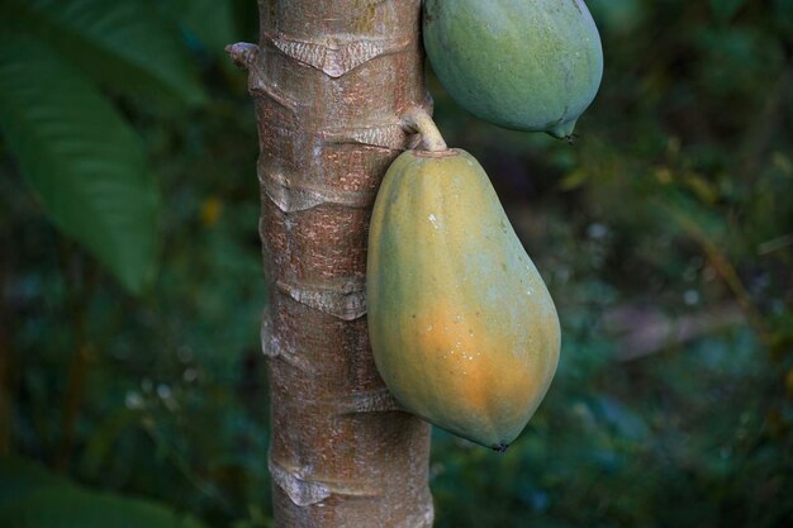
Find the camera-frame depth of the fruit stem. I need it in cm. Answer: 109.3 centimeters or so.
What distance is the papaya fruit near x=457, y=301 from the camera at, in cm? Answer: Close to 104.6 centimeters.
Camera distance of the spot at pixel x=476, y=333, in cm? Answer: It's 104.6 centimeters away.
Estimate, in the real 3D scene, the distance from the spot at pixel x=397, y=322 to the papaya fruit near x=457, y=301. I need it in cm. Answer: It's about 4.1 centimeters.
